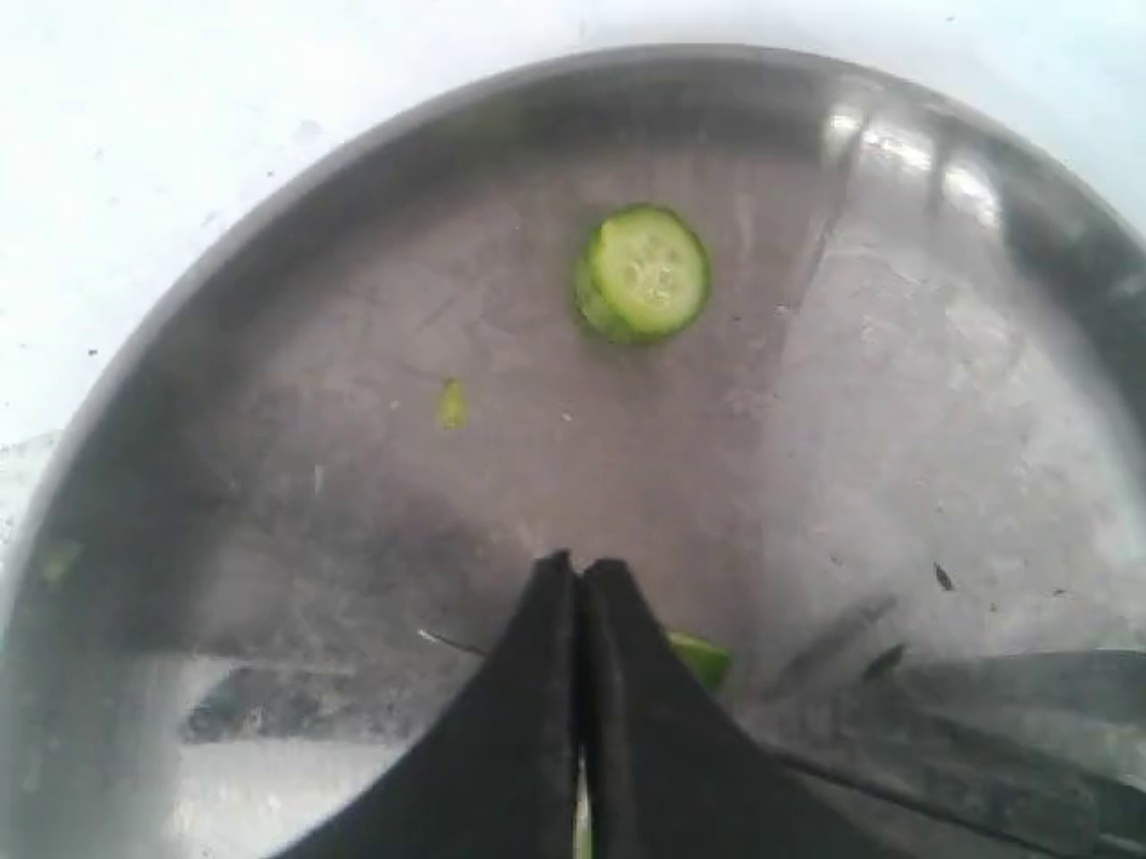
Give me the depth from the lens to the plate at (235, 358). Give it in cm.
15.6 cm
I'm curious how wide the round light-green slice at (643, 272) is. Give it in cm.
2.7 cm
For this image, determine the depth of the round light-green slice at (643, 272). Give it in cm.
17.1 cm
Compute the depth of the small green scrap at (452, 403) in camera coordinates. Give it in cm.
16.9 cm
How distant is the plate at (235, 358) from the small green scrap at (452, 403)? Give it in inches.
1.6 in
